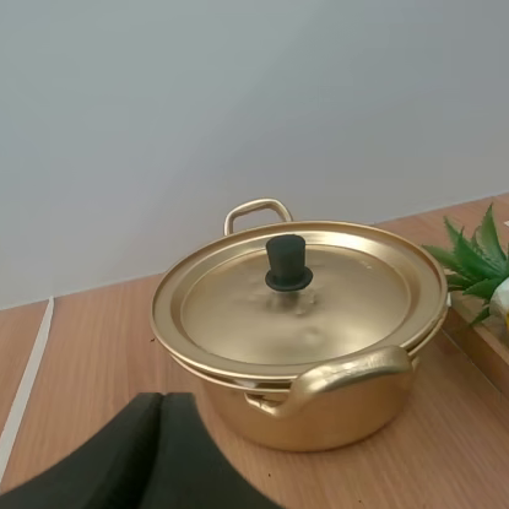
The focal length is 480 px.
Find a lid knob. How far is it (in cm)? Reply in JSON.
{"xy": [287, 263], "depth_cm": 26.8}
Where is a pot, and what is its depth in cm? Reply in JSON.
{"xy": [306, 356], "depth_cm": 23.3}
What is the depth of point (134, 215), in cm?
47.0
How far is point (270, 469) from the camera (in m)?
0.268
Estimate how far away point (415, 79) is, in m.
0.430
